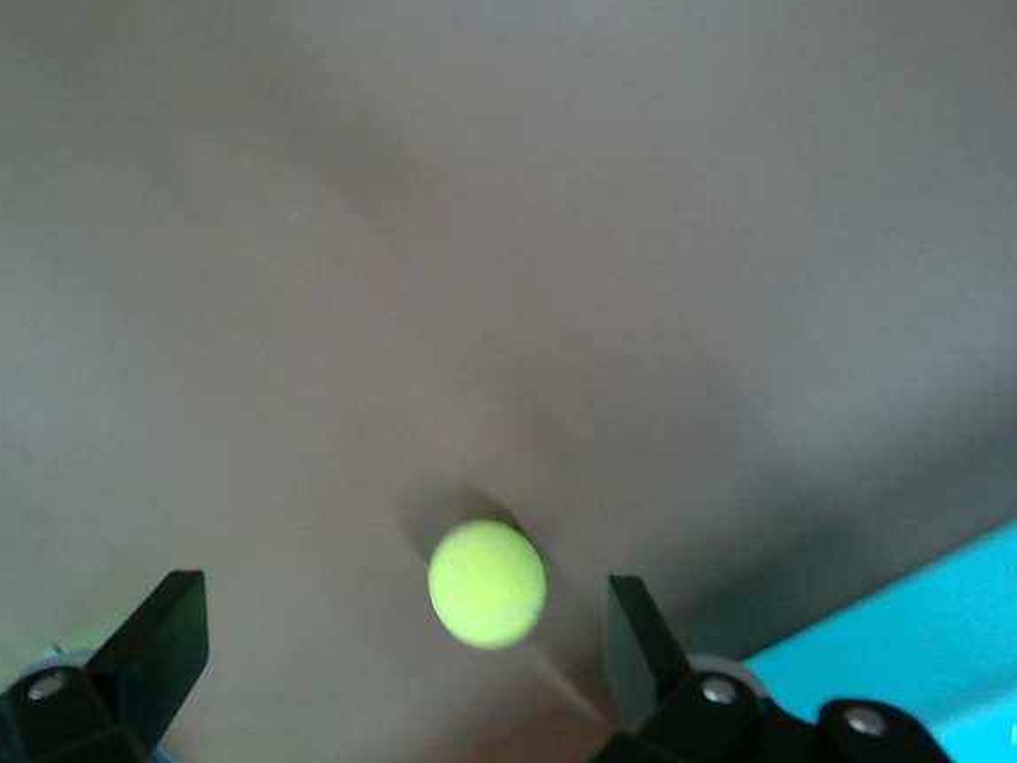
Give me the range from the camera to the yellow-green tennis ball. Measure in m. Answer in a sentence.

The range from the camera to the yellow-green tennis ball is 0.374 metres.

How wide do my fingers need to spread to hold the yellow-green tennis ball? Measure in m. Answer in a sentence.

For the yellow-green tennis ball, the width is 0.066 metres.

